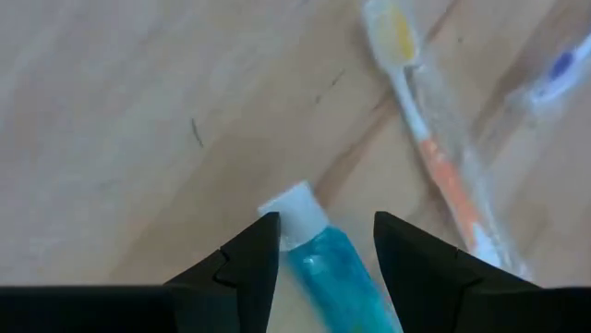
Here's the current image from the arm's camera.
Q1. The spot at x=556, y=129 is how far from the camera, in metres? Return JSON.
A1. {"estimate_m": 0.173}

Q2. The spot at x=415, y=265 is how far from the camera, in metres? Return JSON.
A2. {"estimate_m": 0.076}

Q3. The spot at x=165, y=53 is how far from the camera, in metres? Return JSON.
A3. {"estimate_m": 0.118}

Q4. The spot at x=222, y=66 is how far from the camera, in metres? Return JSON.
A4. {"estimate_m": 0.124}

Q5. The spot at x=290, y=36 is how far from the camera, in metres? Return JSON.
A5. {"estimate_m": 0.131}

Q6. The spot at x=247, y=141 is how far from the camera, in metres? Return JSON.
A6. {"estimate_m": 0.128}

